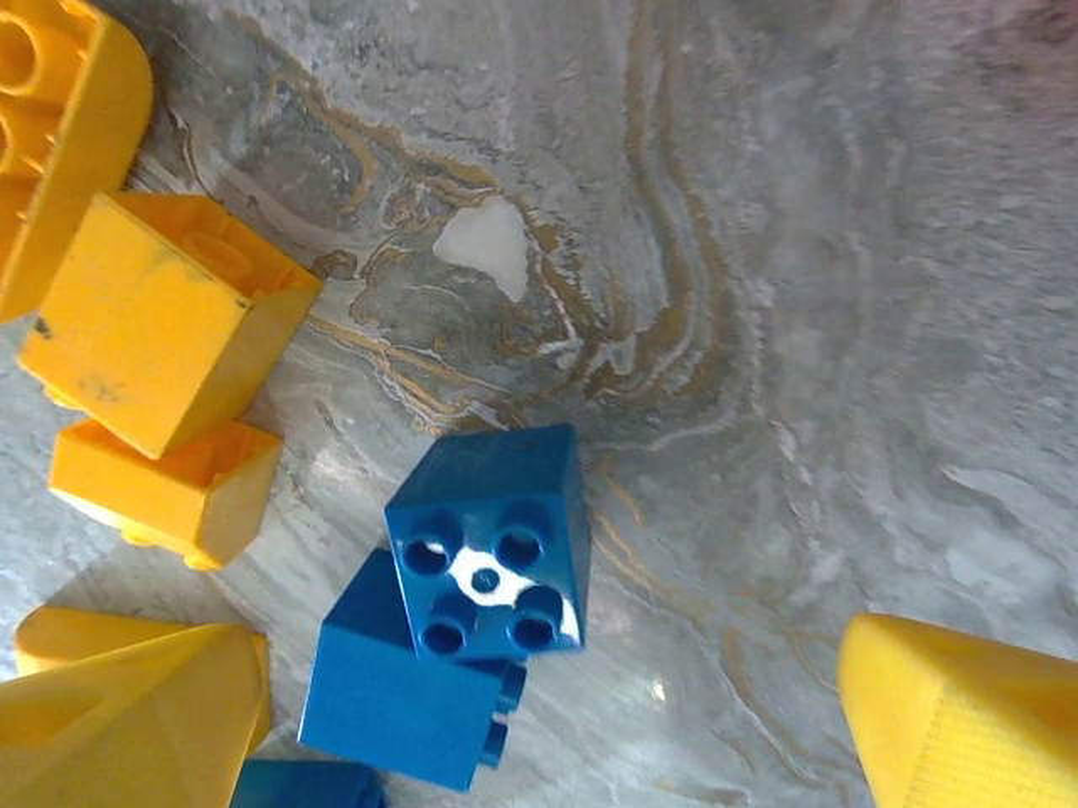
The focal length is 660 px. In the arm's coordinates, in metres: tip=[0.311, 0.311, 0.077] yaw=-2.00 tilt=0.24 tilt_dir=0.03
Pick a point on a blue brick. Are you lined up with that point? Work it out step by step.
Blue brick: at (489, 517)
Spot straight below the gripper: (560, 581)
Gap right in the picture: about -0.013 m
Gap up in the picture: about 0.012 m
Picture right, in the arm's axes = (cos(yaw), sin(yaw)) = (cos(-2.00), sin(-2.00)) = (-0.416, -0.909)
Picture up, in the arm's axes = (-sin(yaw), cos(yaw)) = (0.909, -0.416)
Move = gap right * picture right + gap up * picture up = -0.013 * (-0.416, -0.909) + 0.012 * (0.909, -0.416) = (0.016, 0.007) m
Goal = tip + move = (0.311, 0.311) + (0.016, 0.007) = (0.327, 0.318) m
Length of the move = sqrt(0.016^2 + 0.007^2) = 0.017 m
Lined up (within 0.02 m)? 0.017 < 0.02, so yes
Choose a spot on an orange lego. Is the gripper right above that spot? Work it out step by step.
Orange lego: at (192, 504)
Spot straight below the gripper: (560, 581)
Gap right in the picture: about -0.072 m
Gap up in the picture: about 0.010 m
Picture right, in the arm's axes = (cos(yaw), sin(yaw)) = (cos(-2.00), sin(-2.00)) = (-0.416, -0.909)
Picture up, in the arm's axes = (-sin(yaw), cos(yaw)) = (0.909, -0.416)
Move = gap right * picture right + gap up * picture up = -0.072 * (-0.416, -0.909) + 0.010 * (0.909, -0.416) = (0.039, 0.061) m
Goal = tip + move = (0.311, 0.311) + (0.039, 0.061) = (0.350, 0.372) m
Length of the move = sqrt(0.039^2 + 0.061^2) = 0.072 m
Lined up (within 0.02 m)? 0.072 >= 0.02, so no
